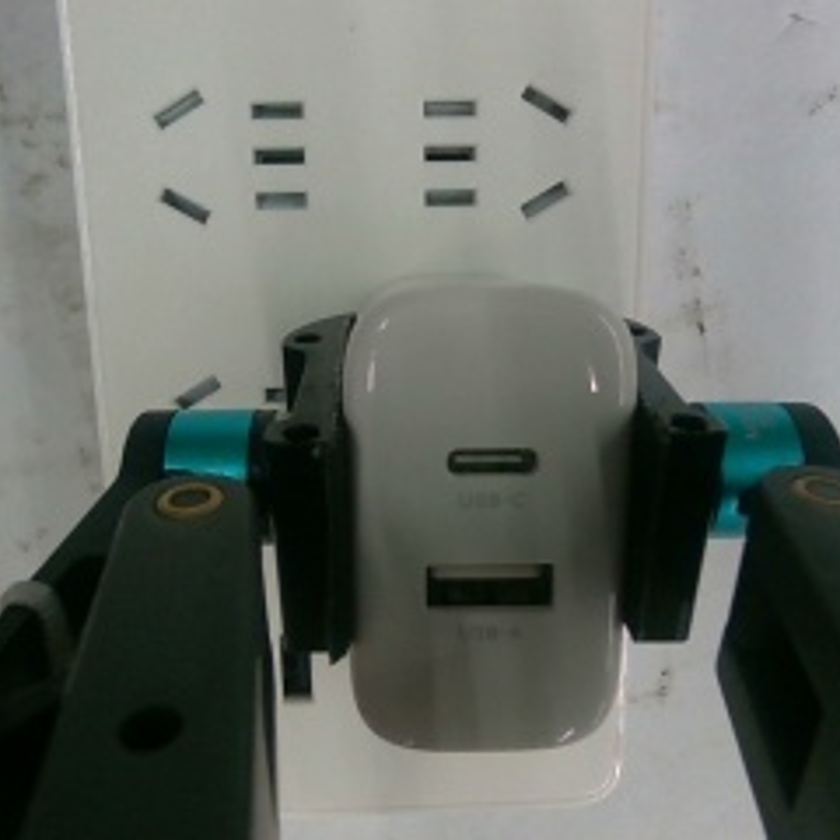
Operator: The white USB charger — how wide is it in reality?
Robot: 3.2 centimetres
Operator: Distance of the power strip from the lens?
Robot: 11.1 centimetres
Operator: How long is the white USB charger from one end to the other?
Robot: 5.9 centimetres
